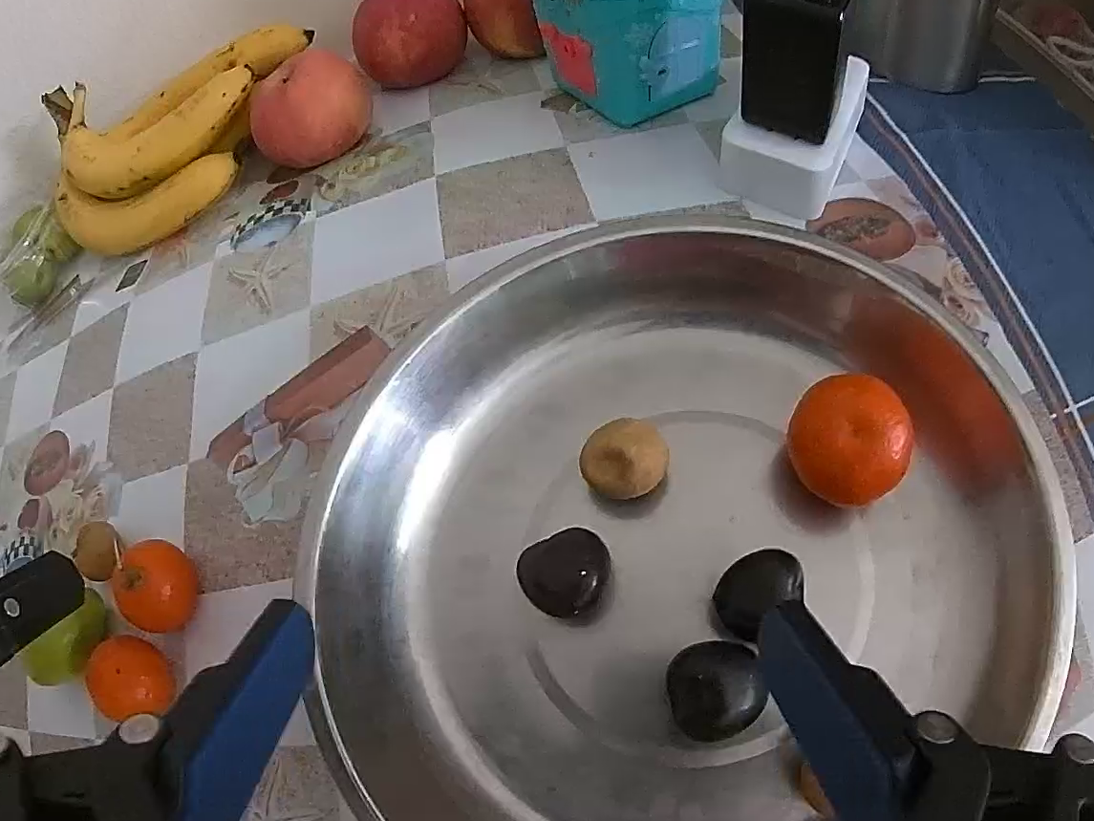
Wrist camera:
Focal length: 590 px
**For a robot that picked up the small brown round fruit at [622, 458], which way would it carry it to reach the steel kettle at [935, 35], left or right in the frame?**
right

**Someone wants to drag the steel kettle at [935, 35] to the round steel tray at [505, 747]. Do they drag it right or left in the picture?**
left

**Would a finger opening of 40 mm be too small for the small brown round fruit at [622, 458]?**
no

**To get to the round steel tray at [505, 747], what vertical direction in the photo does the small brown round fruit at [622, 458] need to move in?**
down

